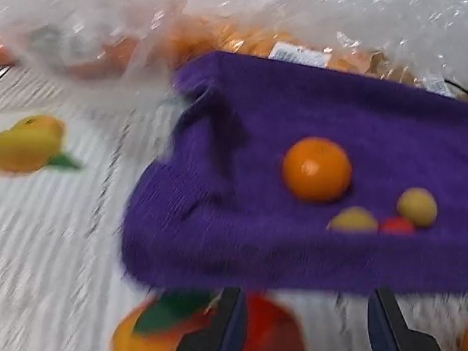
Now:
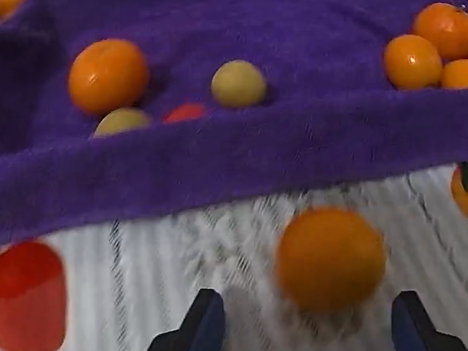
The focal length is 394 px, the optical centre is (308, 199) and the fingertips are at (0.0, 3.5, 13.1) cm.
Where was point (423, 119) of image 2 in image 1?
out of view
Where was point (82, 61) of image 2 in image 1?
[299, 152]
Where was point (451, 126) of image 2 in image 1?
out of view
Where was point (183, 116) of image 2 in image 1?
[398, 227]
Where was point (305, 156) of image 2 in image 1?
out of view
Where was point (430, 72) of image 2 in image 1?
out of view
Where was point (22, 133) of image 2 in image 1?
[230, 195]
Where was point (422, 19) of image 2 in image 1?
out of view
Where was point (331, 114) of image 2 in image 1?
out of view
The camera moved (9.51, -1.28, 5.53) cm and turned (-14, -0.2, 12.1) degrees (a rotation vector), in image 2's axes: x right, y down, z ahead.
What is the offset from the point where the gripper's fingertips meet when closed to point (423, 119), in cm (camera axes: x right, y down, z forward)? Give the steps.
In image 1: out of view, so can't triangulate
Depth ≈ 15.6 cm
Right of the camera ≈ 4.8 cm
Down from the camera ≈ -3.3 cm
From the fingertips = (right, down, depth) - fingertips = (4.8, -3.3, 15.6) - (0.0, 3.5, 13.1) = (4.8, -6.8, 2.5) cm
Between the fingers? no
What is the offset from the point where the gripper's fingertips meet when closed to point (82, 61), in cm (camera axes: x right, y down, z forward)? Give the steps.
In image 1: (299, 152)
Lens distortion: too large to triangulate
Depth ≈ 15.6 cm
Right of the camera ≈ -10.7 cm
Down from the camera ≈ -6.6 cm
From the fingertips = (right, down, depth) - fingertips = (-10.7, -6.6, 15.6) - (0.0, 3.5, 13.1) = (-10.7, -10.1, 2.5) cm
Between the fingers? no
